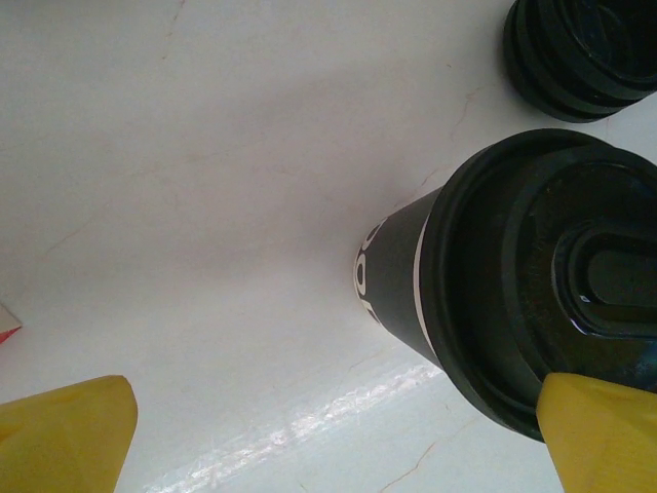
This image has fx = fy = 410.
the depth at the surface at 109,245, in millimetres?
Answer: 184 mm
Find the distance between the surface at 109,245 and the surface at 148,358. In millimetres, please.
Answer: 55 mm
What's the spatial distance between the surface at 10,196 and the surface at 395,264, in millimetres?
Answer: 169 mm
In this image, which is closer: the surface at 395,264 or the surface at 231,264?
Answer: the surface at 395,264
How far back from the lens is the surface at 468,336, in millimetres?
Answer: 105 mm
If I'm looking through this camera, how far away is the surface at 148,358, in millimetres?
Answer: 186 mm
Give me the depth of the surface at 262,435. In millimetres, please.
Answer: 198 mm
